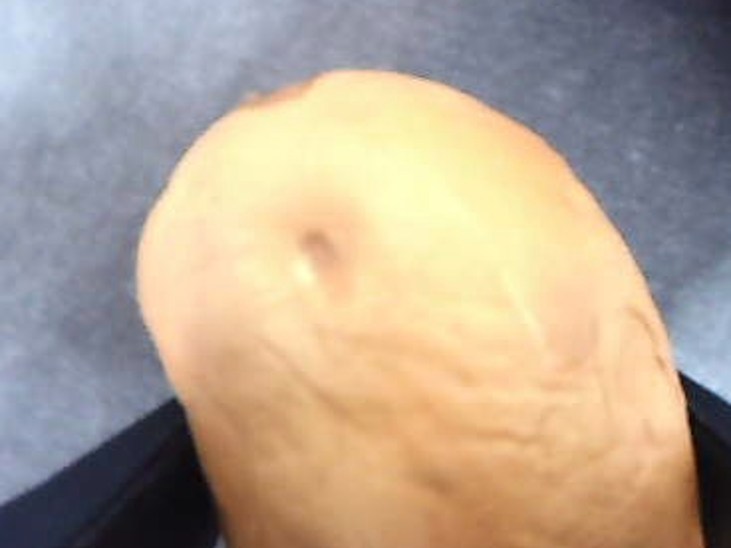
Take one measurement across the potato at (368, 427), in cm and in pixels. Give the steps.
Physical size ~ 5.3 cm
Opposite edges: (211, 485), (660, 320)
Size in the image = sqrt((660 - 211)**2 + (485 - 320)**2) = 478 px
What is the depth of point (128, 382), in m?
0.14
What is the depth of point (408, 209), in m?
0.09
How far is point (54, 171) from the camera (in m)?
0.14
